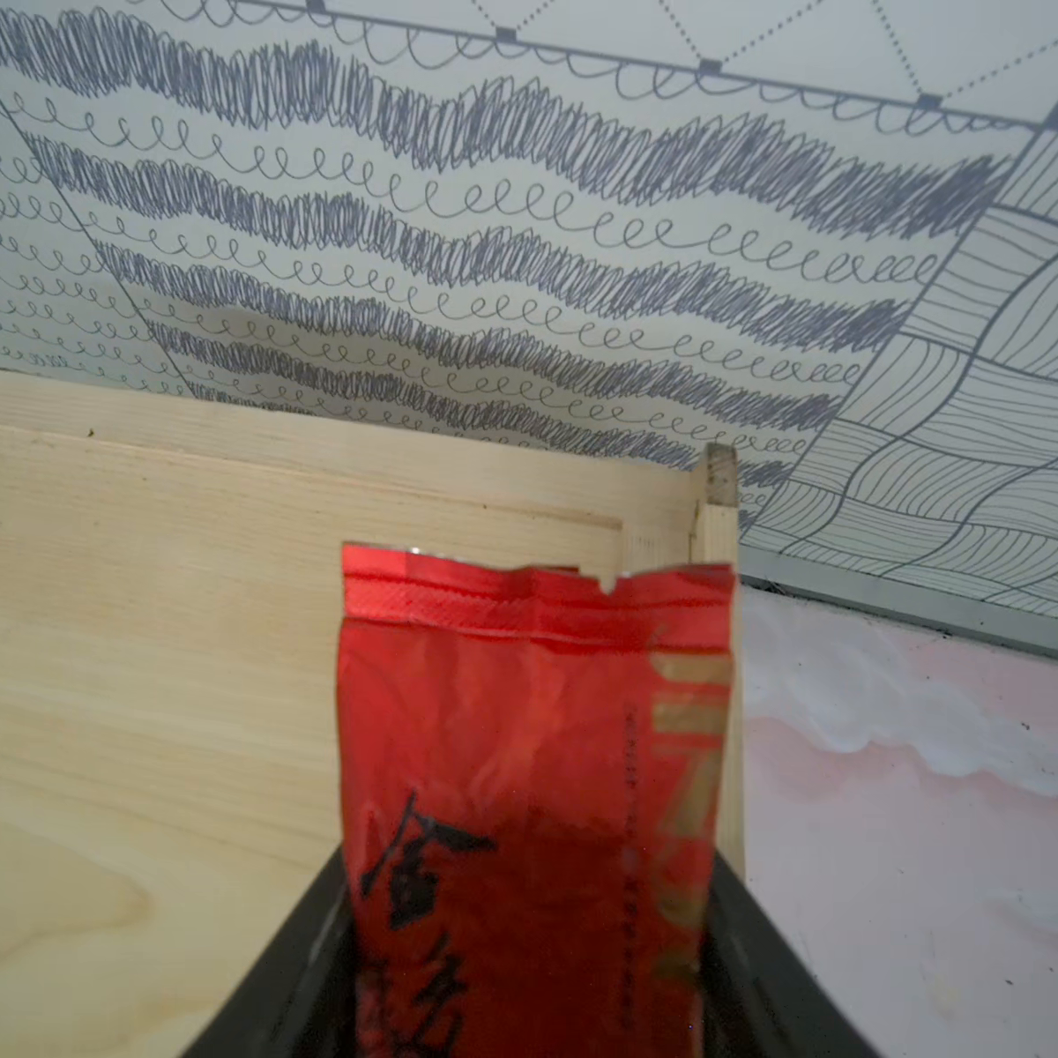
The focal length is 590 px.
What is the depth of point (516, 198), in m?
0.246
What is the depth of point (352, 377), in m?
0.375
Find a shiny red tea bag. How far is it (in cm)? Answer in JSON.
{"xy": [529, 733], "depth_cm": 6.6}
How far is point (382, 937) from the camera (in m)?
0.067
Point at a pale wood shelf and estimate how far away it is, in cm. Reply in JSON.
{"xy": [44, 596], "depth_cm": 16.1}
